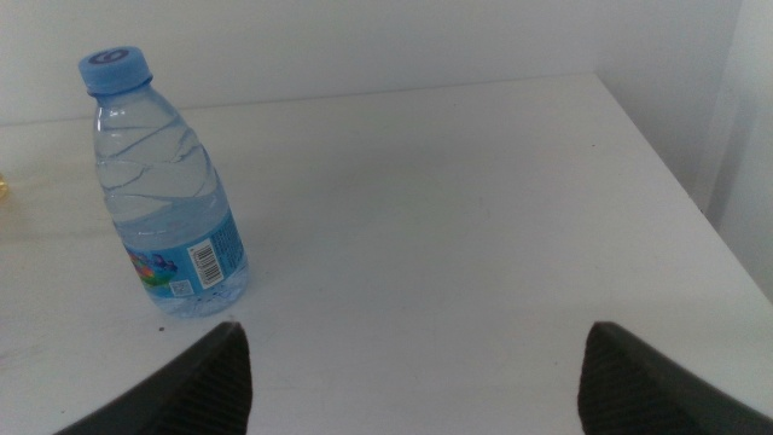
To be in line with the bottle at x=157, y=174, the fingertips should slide 13.2 cm to the left.
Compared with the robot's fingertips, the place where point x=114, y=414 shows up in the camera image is lower.
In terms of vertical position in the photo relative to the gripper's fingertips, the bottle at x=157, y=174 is further up.
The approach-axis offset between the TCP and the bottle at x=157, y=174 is 18.6 cm.
